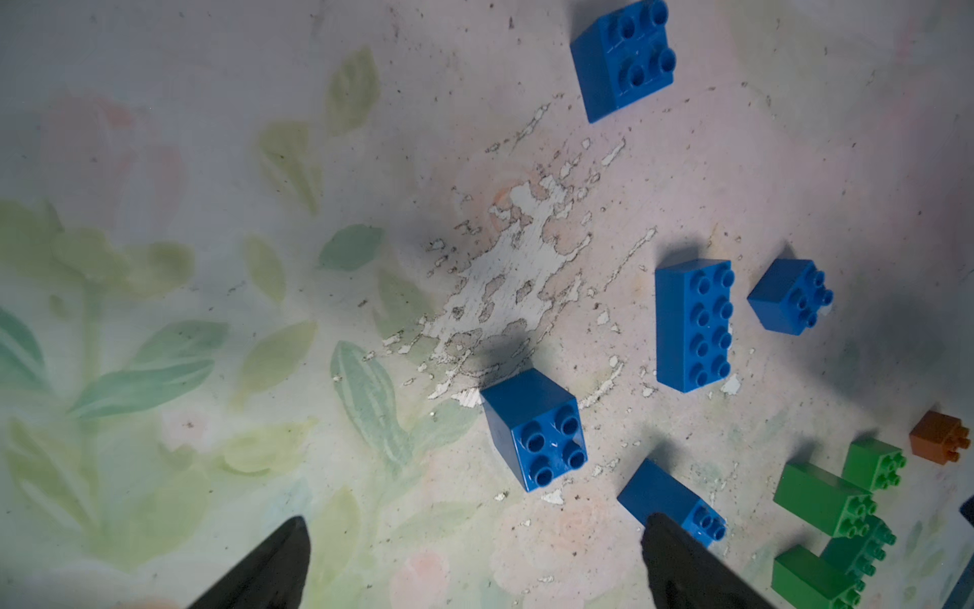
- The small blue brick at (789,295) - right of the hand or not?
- Yep
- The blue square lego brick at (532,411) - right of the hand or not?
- Yep
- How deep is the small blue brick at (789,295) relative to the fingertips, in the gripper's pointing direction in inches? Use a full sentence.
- The gripper's remaining advance to be level with the small blue brick at (789,295) is 4.9 in.
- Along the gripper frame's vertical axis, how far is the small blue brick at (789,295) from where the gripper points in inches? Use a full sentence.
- To bring the jaws onto the small blue brick at (789,295) vertically in the wrist view, the gripper should travel 0.5 in up.
